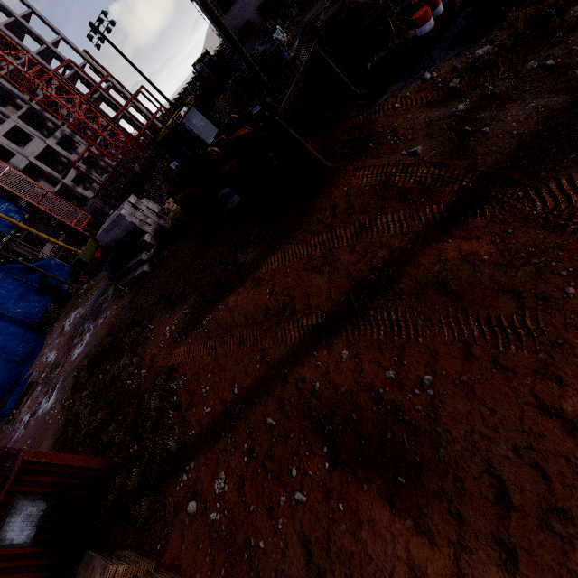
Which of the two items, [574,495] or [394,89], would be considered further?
[394,89]

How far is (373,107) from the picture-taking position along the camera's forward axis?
393 inches

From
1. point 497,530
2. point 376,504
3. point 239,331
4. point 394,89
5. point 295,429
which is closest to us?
point 497,530

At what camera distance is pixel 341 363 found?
19.3 feet

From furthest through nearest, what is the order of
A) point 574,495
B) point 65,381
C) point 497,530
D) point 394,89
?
point 65,381 → point 394,89 → point 497,530 → point 574,495

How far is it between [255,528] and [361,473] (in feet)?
7.76

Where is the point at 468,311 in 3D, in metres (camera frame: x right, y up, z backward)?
(3.02, -0.37, -4.87)

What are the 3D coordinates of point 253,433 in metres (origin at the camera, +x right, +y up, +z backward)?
(-0.81, -3.29, -6.59)

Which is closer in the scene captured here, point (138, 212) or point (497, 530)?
point (497, 530)

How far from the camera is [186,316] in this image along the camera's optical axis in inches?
460

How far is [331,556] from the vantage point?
430 cm

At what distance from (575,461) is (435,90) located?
9.51 m

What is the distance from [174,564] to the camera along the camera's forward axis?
6.03 metres

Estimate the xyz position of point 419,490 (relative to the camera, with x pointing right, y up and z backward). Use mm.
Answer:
(1882, -2911, -4168)

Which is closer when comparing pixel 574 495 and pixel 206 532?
pixel 574 495

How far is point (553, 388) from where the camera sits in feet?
12.2

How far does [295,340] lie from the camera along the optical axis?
7094 millimetres

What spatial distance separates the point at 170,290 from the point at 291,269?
8216 millimetres

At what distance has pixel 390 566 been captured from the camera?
3770 millimetres

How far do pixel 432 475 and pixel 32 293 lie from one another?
139 ft

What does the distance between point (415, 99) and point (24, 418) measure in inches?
1141

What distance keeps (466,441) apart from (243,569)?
14.7ft

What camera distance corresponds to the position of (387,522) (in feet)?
13.6
